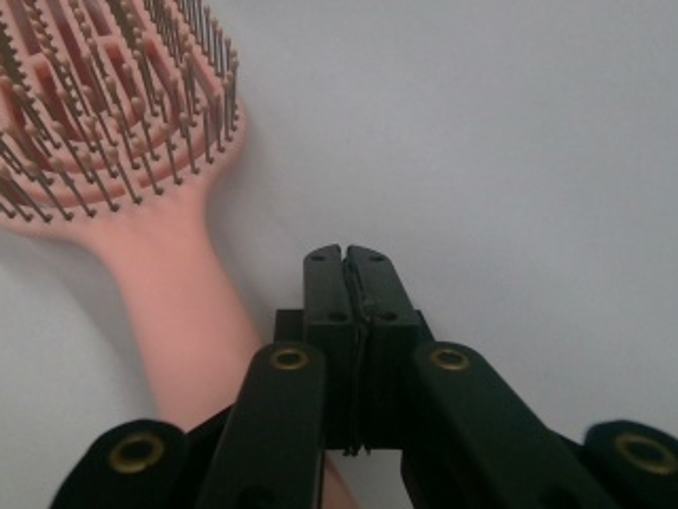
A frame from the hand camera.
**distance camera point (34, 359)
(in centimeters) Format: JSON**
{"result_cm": 9.9}

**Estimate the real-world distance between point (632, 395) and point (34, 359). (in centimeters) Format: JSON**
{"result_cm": 14.2}

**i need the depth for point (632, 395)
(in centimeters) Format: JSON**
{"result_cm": 11.8}

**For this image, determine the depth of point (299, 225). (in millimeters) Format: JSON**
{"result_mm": 123}

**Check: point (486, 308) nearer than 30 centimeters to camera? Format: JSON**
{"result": true}

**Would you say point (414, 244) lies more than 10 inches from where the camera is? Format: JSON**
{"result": false}

